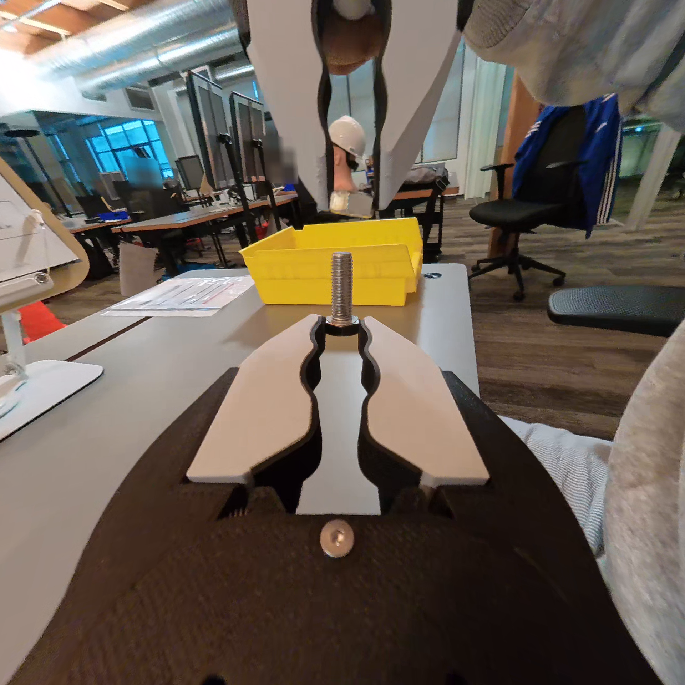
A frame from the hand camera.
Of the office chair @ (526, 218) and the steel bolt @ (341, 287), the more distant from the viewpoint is the office chair.
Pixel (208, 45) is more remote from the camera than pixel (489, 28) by 165.1 inches.
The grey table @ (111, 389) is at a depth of 14.4 inches.
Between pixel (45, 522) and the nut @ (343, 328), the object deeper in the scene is pixel (45, 522).
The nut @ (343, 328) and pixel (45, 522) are 11.3 inches apart.
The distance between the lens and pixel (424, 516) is 2.1 inches.
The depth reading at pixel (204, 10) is 144.9 inches.
